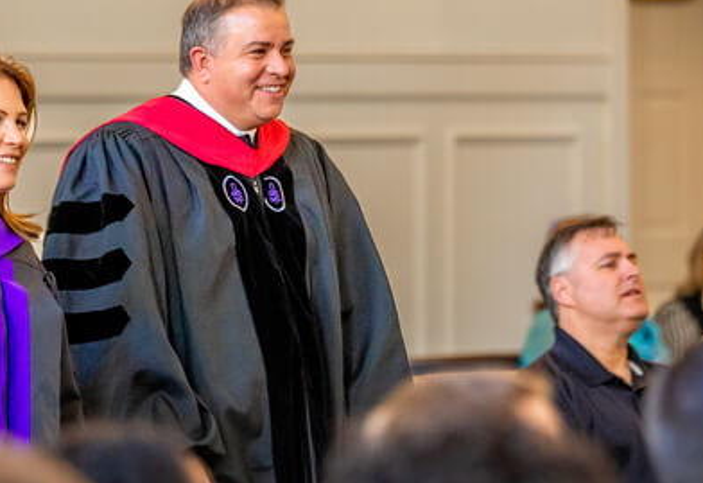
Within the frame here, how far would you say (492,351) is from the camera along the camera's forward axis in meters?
15.5

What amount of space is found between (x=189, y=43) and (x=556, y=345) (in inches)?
41.0

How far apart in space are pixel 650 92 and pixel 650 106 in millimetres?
67

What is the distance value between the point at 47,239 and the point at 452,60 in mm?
7534

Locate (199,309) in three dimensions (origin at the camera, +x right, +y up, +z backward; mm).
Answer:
(-321, -144, -7748)

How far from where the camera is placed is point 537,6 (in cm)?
1552

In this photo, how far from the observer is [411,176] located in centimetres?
1516

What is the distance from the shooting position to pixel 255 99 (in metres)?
7.92

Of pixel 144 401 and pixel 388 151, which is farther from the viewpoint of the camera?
pixel 388 151

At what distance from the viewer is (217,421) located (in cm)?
770

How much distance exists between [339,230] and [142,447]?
4596 millimetres

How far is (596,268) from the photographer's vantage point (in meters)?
8.04

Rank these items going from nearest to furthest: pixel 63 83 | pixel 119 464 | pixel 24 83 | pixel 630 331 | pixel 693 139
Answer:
pixel 119 464
pixel 24 83
pixel 630 331
pixel 63 83
pixel 693 139

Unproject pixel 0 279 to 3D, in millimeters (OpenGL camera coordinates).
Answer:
(-641, -69, -6678)

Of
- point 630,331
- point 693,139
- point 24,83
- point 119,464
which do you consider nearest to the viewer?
point 119,464

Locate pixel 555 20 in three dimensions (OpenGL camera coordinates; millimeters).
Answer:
(865, 938, -15598)

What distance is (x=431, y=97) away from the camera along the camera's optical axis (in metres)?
15.2

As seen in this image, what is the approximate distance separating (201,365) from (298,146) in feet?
2.84

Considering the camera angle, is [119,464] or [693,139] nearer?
[119,464]

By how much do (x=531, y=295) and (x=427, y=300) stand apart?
1.92 ft

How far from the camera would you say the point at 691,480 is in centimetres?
427

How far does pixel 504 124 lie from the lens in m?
15.5

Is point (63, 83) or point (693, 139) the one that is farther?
point (693, 139)
